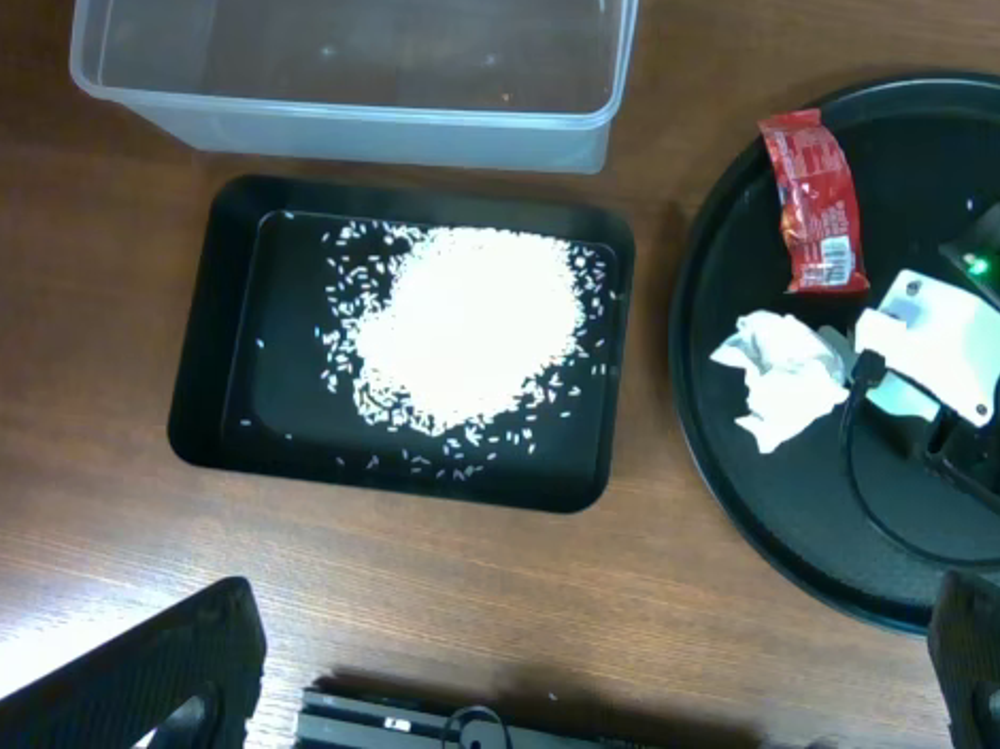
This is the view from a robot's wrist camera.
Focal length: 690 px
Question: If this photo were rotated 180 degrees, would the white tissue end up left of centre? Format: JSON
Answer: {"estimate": "yes"}

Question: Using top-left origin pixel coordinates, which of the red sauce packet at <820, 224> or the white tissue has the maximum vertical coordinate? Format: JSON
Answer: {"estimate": "the white tissue"}

